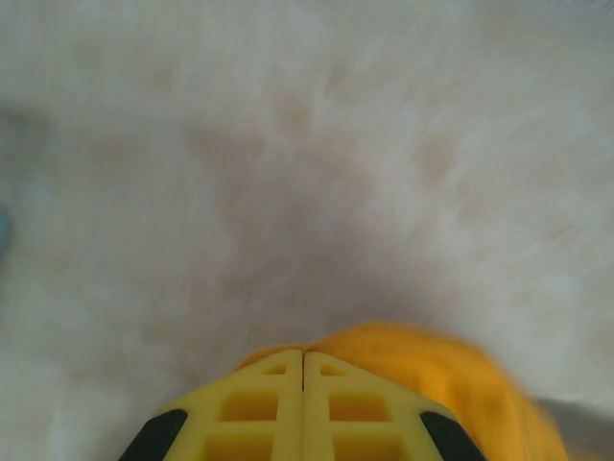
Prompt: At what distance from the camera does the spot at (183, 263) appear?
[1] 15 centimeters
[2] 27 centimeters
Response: [2] 27 centimeters

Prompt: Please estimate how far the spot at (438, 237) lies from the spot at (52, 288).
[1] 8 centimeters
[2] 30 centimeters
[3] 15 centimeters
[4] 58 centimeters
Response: [2] 30 centimeters

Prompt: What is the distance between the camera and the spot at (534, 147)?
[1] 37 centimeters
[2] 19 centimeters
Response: [1] 37 centimeters

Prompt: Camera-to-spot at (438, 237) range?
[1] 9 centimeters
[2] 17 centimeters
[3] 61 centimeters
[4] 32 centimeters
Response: [4] 32 centimeters

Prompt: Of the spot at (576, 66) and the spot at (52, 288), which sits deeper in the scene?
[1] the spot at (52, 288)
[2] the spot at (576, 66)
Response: [2] the spot at (576, 66)

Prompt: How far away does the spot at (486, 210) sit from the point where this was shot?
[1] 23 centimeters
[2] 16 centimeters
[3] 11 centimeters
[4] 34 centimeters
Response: [4] 34 centimeters

